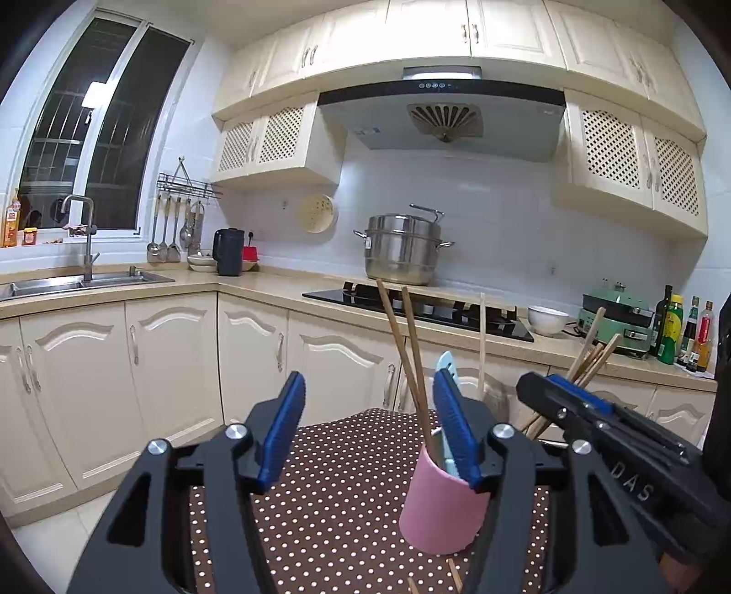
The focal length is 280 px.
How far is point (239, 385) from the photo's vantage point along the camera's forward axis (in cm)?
108.8

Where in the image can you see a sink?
(82, 283)

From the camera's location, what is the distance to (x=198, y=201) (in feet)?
4.617

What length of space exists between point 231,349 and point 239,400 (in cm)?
23.9

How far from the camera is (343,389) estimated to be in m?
0.857

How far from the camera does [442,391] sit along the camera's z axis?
11.2 cm

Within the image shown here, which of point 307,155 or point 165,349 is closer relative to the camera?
point 165,349

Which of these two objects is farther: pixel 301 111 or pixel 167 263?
pixel 167 263

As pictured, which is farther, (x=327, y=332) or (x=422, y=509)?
(x=327, y=332)

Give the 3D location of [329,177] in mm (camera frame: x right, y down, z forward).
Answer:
(-198, -655, 1332)

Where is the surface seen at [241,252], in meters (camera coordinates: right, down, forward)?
(-0.644, -0.272, 1.318)

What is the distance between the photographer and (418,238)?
956 mm

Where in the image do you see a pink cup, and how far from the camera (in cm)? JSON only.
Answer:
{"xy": [443, 507], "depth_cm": 16.8}

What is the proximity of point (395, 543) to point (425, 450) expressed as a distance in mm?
110

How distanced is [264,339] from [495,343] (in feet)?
2.527

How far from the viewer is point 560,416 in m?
0.115

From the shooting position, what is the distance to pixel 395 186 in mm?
1305

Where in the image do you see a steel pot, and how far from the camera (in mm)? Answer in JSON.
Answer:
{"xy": [402, 251], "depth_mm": 966}

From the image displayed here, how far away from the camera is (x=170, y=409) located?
887 millimetres

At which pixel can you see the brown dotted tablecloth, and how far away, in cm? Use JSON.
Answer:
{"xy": [338, 494], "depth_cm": 25.3}

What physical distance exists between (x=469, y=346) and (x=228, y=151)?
5.431 ft
